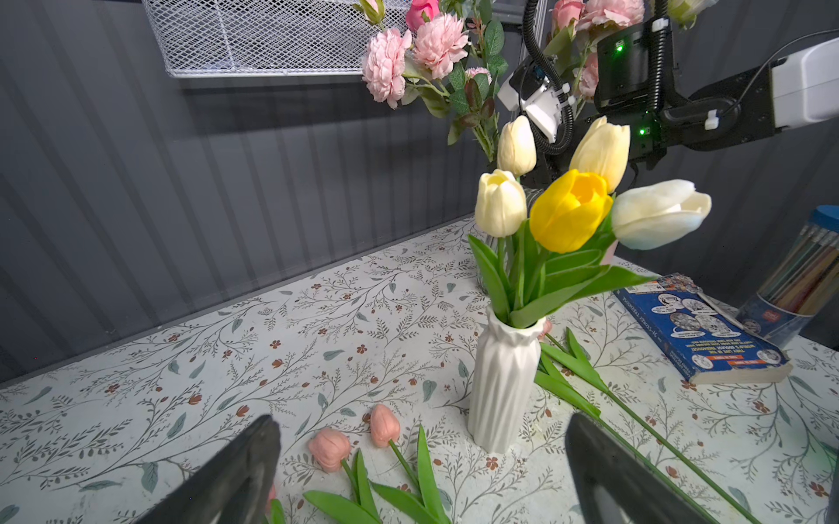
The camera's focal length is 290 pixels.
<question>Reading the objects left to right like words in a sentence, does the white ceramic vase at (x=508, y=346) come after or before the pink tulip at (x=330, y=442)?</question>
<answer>after</answer>
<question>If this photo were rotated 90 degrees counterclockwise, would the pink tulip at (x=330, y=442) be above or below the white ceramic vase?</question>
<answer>below</answer>
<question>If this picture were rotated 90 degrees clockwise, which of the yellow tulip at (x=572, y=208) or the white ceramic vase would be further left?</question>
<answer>the white ceramic vase</answer>
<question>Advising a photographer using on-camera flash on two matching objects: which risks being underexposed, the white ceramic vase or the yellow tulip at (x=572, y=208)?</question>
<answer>the white ceramic vase</answer>
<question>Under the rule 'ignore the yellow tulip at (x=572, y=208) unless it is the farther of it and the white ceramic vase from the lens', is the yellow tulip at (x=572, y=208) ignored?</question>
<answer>yes</answer>
